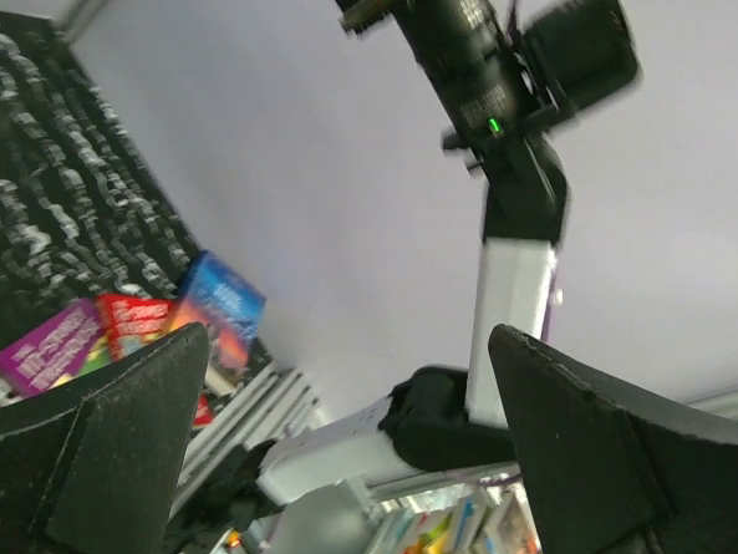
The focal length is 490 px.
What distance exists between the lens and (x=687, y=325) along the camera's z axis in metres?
0.70

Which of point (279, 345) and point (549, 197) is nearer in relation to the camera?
point (549, 197)

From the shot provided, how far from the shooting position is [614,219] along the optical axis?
2.232 ft

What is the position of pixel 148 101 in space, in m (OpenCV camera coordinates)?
(-0.385, -0.307, 0.832)

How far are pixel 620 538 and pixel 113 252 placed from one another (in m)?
0.77

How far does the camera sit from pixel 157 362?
0.11m

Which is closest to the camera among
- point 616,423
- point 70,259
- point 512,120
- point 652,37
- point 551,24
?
point 616,423

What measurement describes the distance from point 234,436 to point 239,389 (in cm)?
8.0

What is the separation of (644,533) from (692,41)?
2.278ft

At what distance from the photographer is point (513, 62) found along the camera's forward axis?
330 mm

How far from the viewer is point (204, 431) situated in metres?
0.72

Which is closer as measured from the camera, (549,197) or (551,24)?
(551,24)

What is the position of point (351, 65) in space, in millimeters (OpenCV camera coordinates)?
(-26, -314, 714)

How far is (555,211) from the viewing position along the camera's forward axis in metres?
0.35

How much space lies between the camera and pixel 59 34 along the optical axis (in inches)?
31.64

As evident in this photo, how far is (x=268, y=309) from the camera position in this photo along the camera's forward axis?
2.980 ft

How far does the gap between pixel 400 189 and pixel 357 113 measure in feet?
0.43

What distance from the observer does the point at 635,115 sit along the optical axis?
0.63 m

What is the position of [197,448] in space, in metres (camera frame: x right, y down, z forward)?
(-0.248, 0.248, 0.694)

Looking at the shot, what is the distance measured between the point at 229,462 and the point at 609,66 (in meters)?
0.69

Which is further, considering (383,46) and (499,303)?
(383,46)

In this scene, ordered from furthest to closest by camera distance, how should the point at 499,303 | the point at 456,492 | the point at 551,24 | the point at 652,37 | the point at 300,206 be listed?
the point at 456,492
the point at 300,206
the point at 652,37
the point at 499,303
the point at 551,24

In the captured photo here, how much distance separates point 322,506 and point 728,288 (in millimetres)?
710
